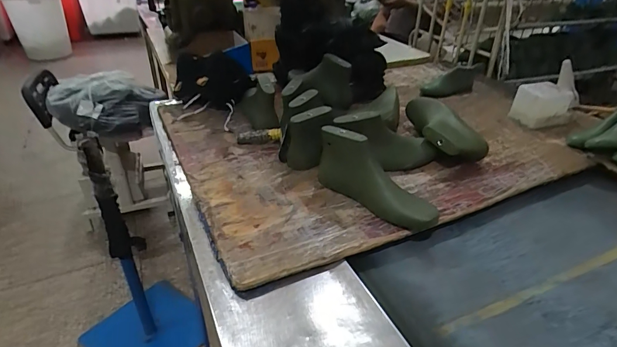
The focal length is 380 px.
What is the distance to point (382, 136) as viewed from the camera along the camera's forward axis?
88.9 cm

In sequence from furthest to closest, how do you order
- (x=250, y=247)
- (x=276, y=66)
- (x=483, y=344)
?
(x=276, y=66) > (x=250, y=247) > (x=483, y=344)

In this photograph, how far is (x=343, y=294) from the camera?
0.606 m

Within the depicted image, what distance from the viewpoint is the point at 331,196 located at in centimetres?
79.9

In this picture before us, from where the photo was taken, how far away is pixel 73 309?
1.402 m

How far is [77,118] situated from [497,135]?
153.3 centimetres

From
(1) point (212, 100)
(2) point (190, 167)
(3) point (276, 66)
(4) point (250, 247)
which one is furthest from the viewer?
(3) point (276, 66)

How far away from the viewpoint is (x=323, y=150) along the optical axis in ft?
2.717

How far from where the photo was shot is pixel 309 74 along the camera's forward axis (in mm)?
1105

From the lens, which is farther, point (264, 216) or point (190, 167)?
point (190, 167)

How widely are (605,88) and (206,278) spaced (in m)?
2.178

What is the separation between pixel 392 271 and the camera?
0.677 metres

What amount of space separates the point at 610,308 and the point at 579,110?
0.672 m

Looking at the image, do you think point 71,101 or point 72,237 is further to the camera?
point 72,237

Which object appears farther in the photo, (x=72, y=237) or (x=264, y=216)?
(x=72, y=237)

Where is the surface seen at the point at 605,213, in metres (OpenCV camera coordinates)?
(0.632, 0.085, 0.819)

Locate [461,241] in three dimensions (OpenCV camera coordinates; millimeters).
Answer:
(299, 133, 749)

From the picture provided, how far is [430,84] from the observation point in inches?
50.07

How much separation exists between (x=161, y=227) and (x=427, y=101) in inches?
54.24

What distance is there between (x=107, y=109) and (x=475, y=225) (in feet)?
4.692

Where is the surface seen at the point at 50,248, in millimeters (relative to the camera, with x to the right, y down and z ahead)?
(-1143, 331, 1681)

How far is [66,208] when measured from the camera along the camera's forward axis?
1867 millimetres

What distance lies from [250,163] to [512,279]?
1.936 feet
